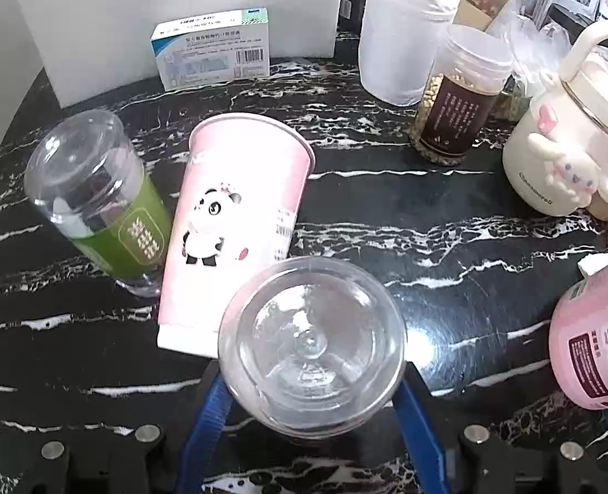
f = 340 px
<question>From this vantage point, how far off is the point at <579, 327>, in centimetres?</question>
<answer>17.3</answer>
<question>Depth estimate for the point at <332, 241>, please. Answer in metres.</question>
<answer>0.253</answer>
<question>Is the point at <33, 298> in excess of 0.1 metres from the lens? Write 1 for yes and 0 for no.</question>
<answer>1</answer>
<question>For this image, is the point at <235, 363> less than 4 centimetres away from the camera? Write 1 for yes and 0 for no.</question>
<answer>0</answer>
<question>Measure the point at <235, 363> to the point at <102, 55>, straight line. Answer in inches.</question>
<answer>15.4</answer>
